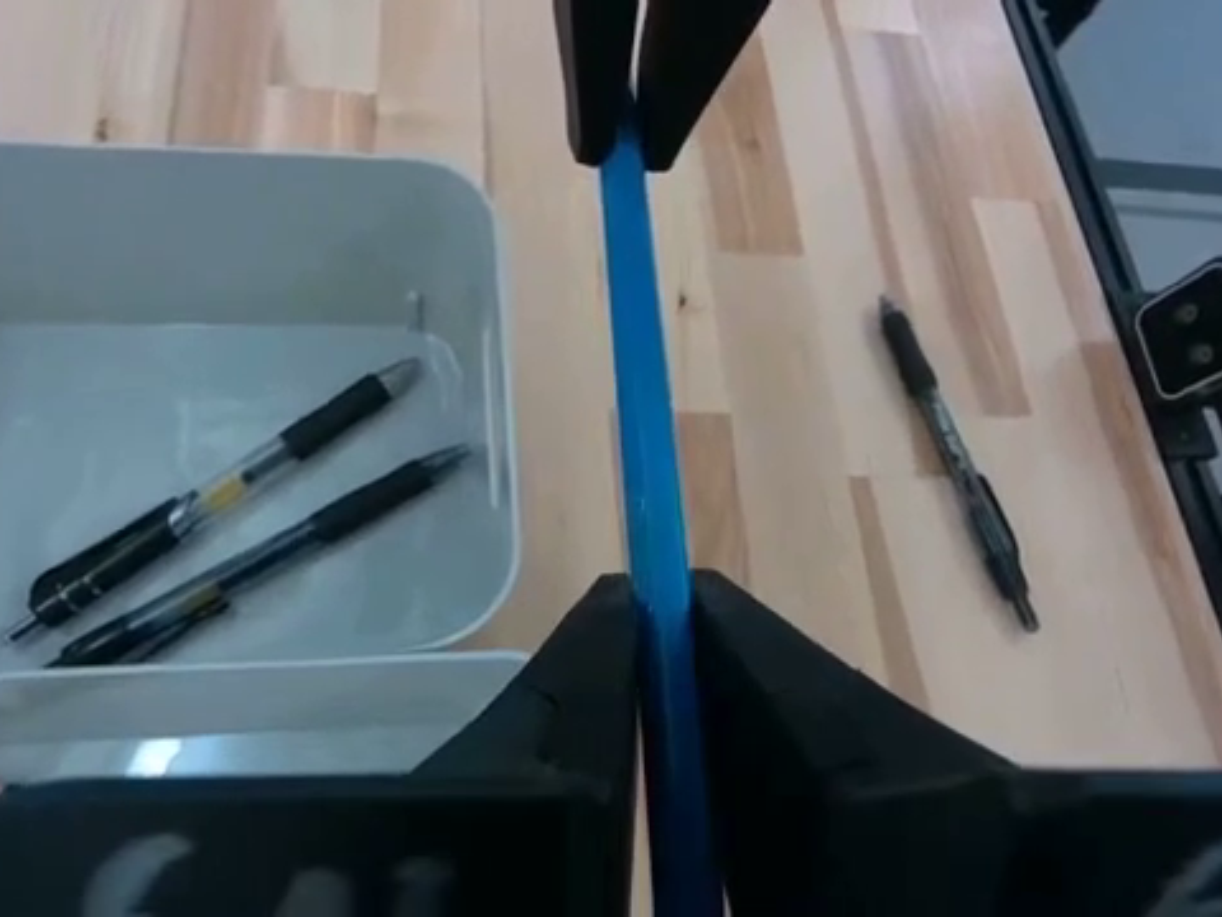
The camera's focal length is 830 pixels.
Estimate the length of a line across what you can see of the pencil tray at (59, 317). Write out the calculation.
Real size ≈ 13.1 cm
Edge pixels: (138, 149), (138, 599)
Size in the image = 599 - 149 = 450 px
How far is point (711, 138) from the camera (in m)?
0.366
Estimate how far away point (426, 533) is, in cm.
27.3
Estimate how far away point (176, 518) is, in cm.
25.2
